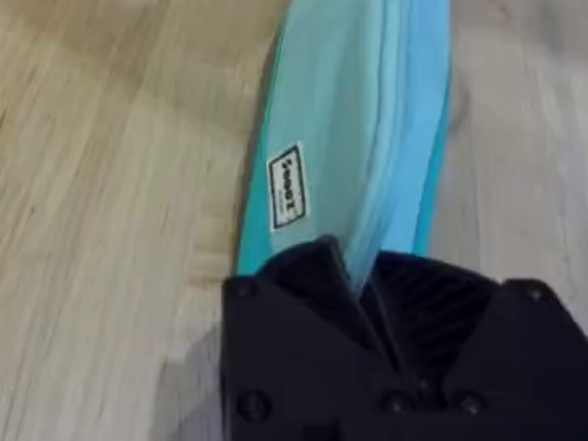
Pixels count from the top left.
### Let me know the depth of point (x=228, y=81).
30.8 cm

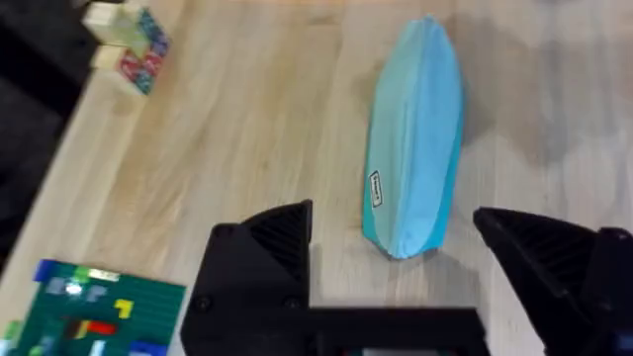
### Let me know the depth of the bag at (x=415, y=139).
30.0 cm

